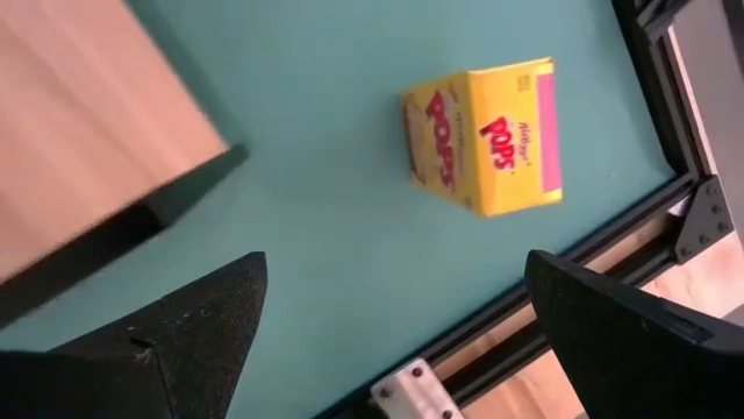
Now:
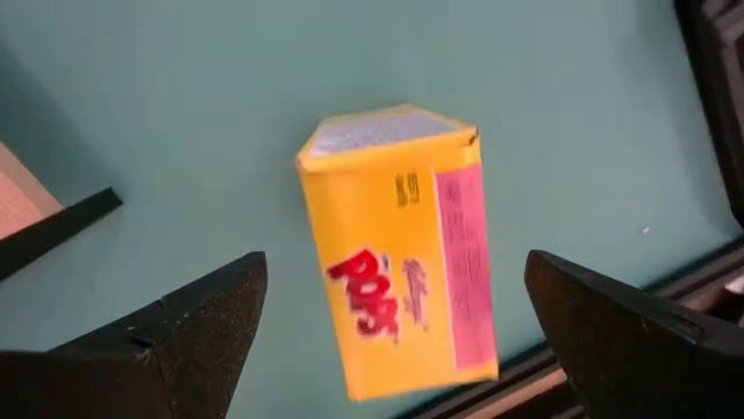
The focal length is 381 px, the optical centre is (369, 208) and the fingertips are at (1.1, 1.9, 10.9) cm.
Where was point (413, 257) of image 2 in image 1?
[524, 121]
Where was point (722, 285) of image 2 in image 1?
[666, 210]
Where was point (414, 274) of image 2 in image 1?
[524, 130]
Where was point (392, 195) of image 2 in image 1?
[515, 86]
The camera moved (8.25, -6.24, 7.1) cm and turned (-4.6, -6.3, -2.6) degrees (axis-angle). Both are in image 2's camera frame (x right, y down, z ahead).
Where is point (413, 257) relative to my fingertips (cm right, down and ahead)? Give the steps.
In image 1: (524, 121)
Lens distortion: small
Without the rotation = (524, 121) rotated by (4.6, 6.3, 2.6) degrees = (584, 91)
Shift in x = 584 - 413 = 171 px
Pixels from centre = 584 - 369 = 215 px
Depth = (focal length * move right - pixels from centre * move ahead) / shift = (381 * 8.25 - 215 * 7.1) / 171 = (3143.25 - 1526.5) / 171 = 1616.75 / 171 = 9.5 cm
Right of the camera = (x - centre x) * depth / focal length = (413 - 369) * 9.5 / 381 = 1.1 cm
Down from the camera = (y - centre y) * depth / focal length = (257 - 208) * 9.5 / 381 = 1.2 cm
From the fingertips = (right, down, depth) - fingertips = (1.1, 1.2, 9.5) - (1.1, 1.9, 10.9) = (0.0, -0.7, -1.4) cm
Between the fingers? maybe
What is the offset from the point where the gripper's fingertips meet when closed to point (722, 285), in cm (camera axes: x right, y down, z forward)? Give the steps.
In image 1: (666, 210)
Lens distortion: small
Without the rotation = (666, 210) rotated by (4.6, 6.3, 2.6) degrees = (741, 194)
Shift in y = 194 - 285 = -91 px
Pixels from centre = 194 - 208 = -14 px
Depth = (focal length * move down - pixels from centre * move ahead) / shift = (381 * (-6.24) - (-14) * 7.1) / (-91) = (-2377.44 - (-99.4)) / (-91) = -2278.04 / (-91) = 25.0 cm
Right of the camera: about 23.6 cm
Down from the camera: about 5.1 cm
From the fingertips = (right, down, depth) - fingertips = (23.6, 5.1, 25.0) - (1.1, 1.9, 10.9) = (22.5, 3.2, 14.1) cm
Between the fingers? no
